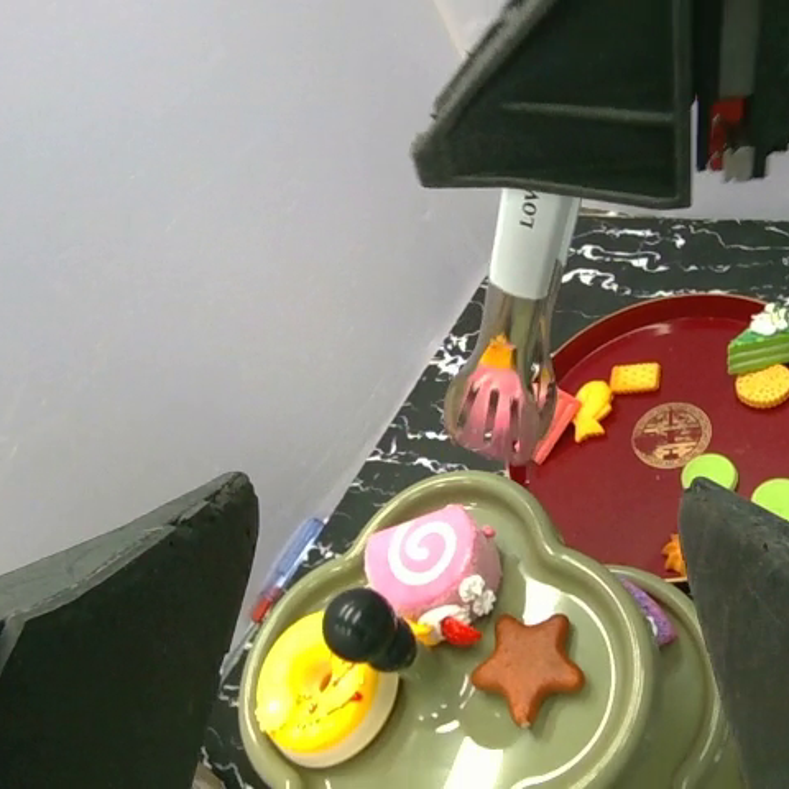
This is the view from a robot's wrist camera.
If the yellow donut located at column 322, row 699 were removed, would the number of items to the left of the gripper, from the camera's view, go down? Yes.
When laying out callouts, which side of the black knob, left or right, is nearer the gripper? Right.
